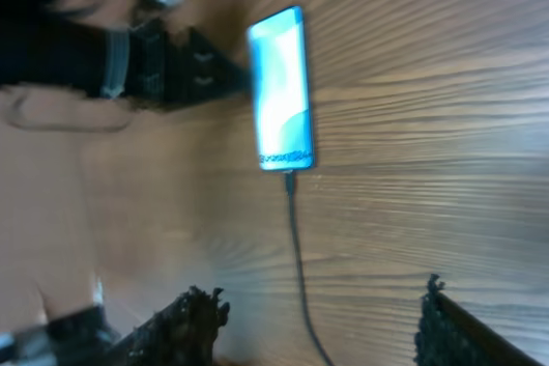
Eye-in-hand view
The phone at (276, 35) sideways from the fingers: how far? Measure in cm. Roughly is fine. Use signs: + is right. -5
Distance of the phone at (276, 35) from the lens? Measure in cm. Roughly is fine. 34
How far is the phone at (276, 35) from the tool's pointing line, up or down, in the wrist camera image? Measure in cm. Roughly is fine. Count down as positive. -7
